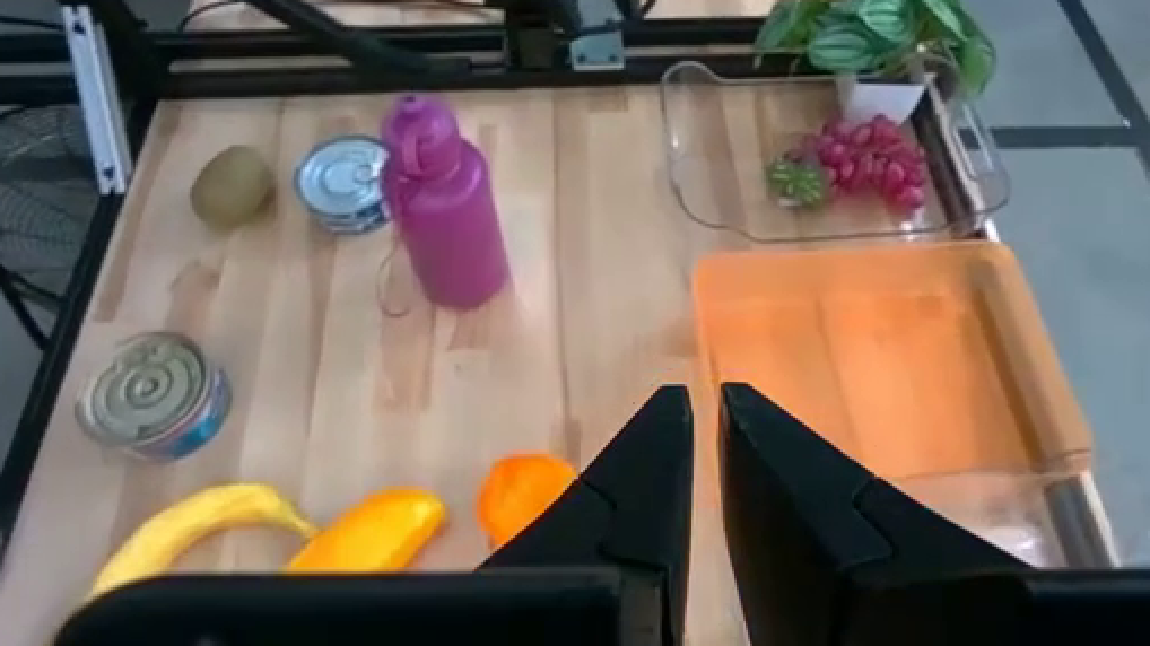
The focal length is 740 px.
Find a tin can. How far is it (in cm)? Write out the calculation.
Location: (152, 407)
Opposite edges: (113, 360), (200, 446)
Size in pixels = √((200 − 113)² + (446 − 360)²) = 122 px
Physical size ≈ 8.6 cm
Distance from the camera = focal length × physical size ÷ size in pixels = 740 × 8.6 ÷ 122 = 52.2 cm
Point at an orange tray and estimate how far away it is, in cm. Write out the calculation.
Location: (886, 337)
Opposite edges: (703, 366), (1053, 356)
Size in pixels = √((1053 − 703)² + (366 − 356)²) = 350 px
Physical size ≈ 25.7 cm
Distance from the camera = focal length × physical size ÷ size in pixels = 740 × 25.7 ÷ 350 = 54.3 cm
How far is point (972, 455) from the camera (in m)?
0.547
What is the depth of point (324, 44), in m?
0.656
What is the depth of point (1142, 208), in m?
1.744
